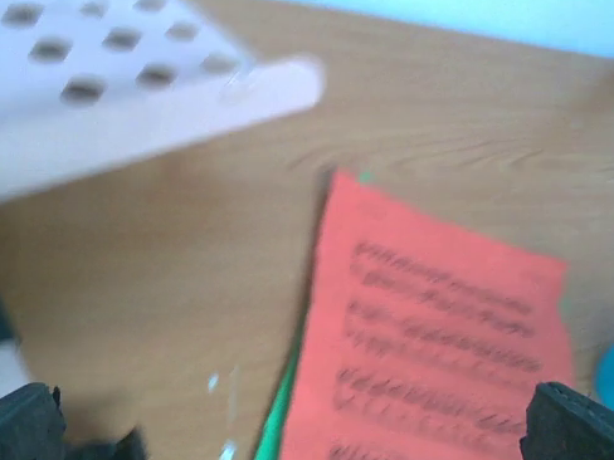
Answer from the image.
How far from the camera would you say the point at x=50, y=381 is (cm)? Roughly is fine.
23 centimetres

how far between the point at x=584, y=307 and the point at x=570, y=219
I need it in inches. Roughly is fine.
4 inches

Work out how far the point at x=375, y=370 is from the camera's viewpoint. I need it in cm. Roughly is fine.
31 centimetres

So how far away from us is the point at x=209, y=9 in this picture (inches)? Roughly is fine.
16 inches

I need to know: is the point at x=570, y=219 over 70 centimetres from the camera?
no

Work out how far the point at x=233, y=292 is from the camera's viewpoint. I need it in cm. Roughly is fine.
30 centimetres

